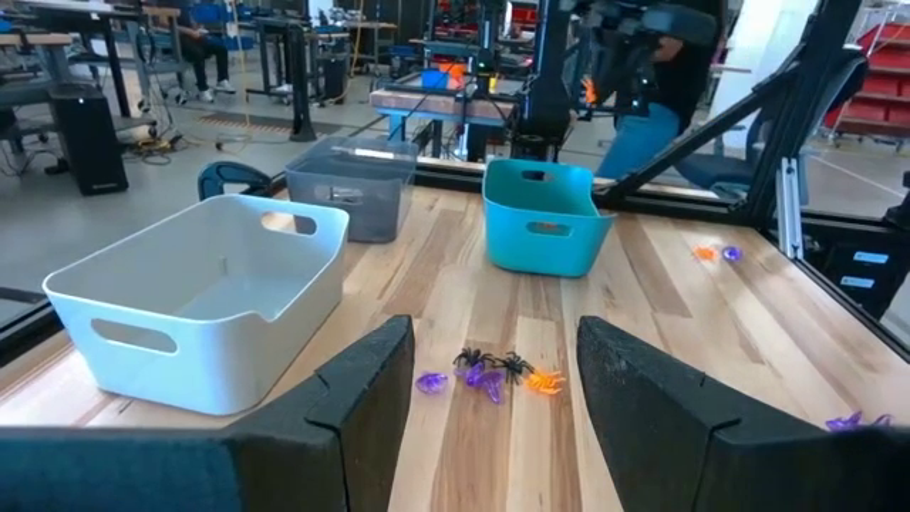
the black spider at (514, 363) left or right of hand	right
L/R of the white bin at (194, 306) w.r.t. gripper	left
jaw tip to the teal bin at (548, 226) distance (cm)	41.7
the black spider at (514, 363) height off gripper centerline, wrist view (cm)	15.0 down
the black spider at (514, 363) forward offset from the jaw tips along the approach axis (cm)	22.6
